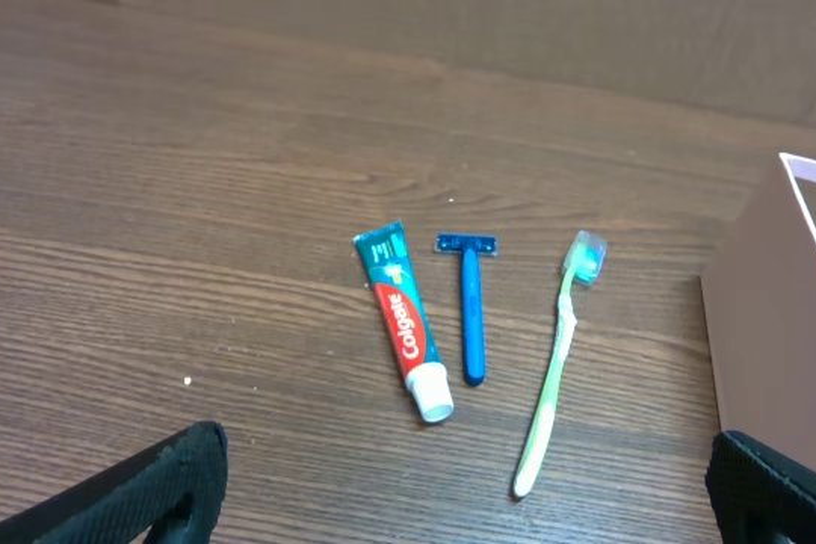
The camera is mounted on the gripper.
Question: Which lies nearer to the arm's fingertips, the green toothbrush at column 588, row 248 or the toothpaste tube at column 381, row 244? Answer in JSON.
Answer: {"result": "toothpaste tube"}

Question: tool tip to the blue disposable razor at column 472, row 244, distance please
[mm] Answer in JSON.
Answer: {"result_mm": 248}

